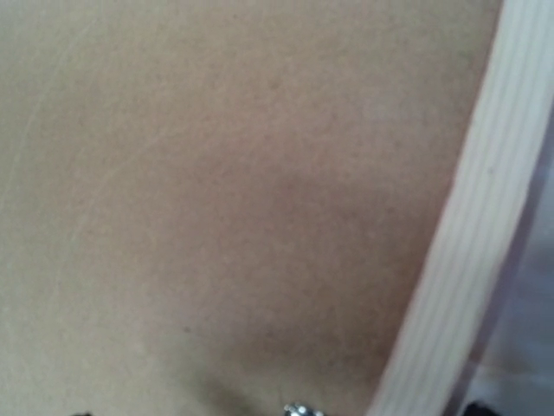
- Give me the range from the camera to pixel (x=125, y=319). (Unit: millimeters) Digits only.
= 134
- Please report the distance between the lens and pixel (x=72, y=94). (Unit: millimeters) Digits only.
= 147
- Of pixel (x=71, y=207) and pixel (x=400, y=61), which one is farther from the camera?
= pixel (x=71, y=207)
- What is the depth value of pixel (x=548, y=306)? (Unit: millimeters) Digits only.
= 81
